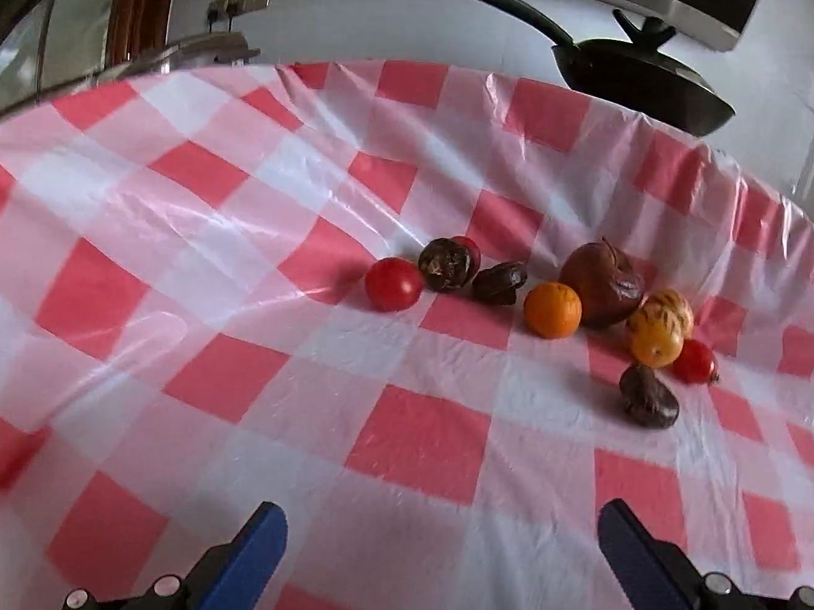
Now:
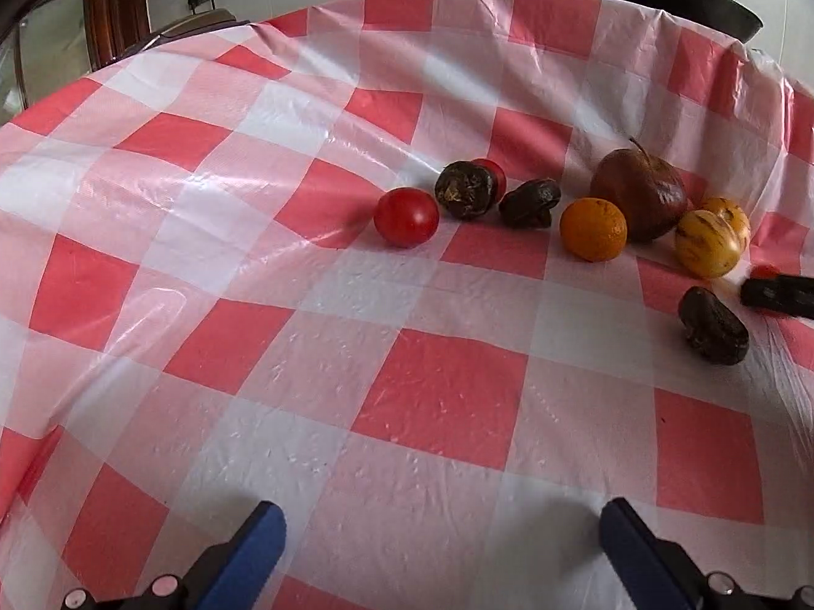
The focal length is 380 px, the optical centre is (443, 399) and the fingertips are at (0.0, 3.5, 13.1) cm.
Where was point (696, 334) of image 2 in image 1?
[633, 404]
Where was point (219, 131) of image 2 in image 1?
[238, 173]
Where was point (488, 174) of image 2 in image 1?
[467, 253]
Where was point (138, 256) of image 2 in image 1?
[152, 278]
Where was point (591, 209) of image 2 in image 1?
[553, 293]
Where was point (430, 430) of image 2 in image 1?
[410, 470]
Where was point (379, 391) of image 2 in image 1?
[367, 435]
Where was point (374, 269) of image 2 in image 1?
[361, 328]
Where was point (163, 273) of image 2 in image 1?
[172, 298]
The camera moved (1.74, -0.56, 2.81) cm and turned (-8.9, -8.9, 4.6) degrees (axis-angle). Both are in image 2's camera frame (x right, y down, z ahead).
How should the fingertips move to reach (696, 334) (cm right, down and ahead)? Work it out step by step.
Same point in image 1: (633, 404)
Lens distortion: too large to triangulate
Estimated depth ≈ 14.6 cm
Right of the camera ≈ 11.8 cm
Down from the camera ≈ -3.0 cm
Offset = (right, down, depth) − fingertips = (11.8, -3.0, 14.6) − (0.0, 3.5, 13.1) = (11.8, -6.5, 1.5) cm
Would the fingertips close on that exact spot? no
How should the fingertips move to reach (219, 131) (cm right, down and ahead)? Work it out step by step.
Same point in image 1: (238, 173)
Lens distortion: too large to triangulate
Estimated depth ≈ 14.9 cm
Right of the camera ≈ -13.0 cm
Down from the camera ≈ -15.6 cm
Offset = (right, down, depth) − fingertips = (-13.0, -15.6, 14.9) − (0.0, 3.5, 13.1) = (-13.0, -19.1, 1.8) cm
Would the fingertips close on that exact spot? no
